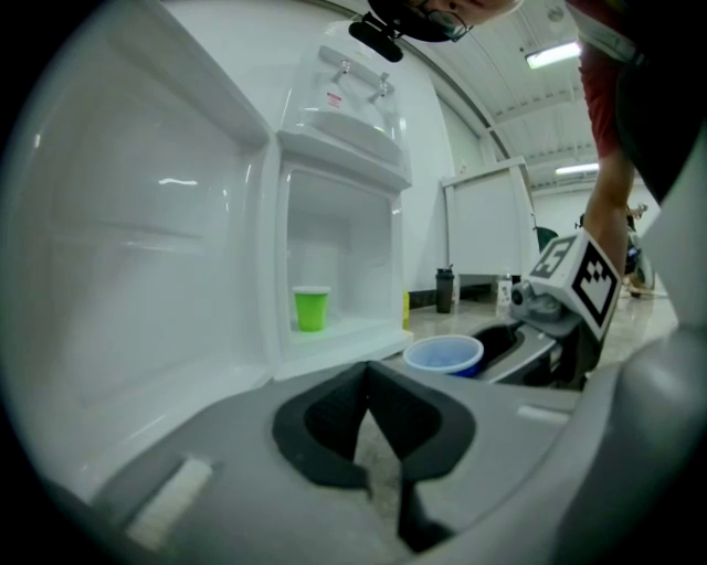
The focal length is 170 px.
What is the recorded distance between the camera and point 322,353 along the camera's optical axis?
278 millimetres

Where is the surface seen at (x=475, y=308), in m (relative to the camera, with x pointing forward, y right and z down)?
(0.736, 0.589, 0.146)

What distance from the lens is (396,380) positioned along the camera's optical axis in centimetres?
7.7

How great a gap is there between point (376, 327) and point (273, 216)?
0.959 ft

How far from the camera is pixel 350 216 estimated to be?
1.466ft

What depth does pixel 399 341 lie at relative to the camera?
1.133 ft

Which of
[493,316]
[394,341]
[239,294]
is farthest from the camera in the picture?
[493,316]

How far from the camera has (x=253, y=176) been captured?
0.562ft

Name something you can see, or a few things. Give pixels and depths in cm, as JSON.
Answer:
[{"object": "dark bottle", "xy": [442, 290], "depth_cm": 72.8}, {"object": "green cup", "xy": [312, 308], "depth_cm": 29.4}]

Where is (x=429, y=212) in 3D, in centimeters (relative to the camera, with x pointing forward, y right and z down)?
(82.2, 37.8, -36.3)

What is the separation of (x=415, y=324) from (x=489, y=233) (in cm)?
70.3

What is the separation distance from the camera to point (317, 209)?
39.1cm

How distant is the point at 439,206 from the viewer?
87.0 cm

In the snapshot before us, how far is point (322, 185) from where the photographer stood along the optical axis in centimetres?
29.5

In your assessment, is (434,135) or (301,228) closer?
(301,228)

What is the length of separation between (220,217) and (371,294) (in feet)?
1.09

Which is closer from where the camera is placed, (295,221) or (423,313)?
(295,221)

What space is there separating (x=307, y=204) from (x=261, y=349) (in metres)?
0.32
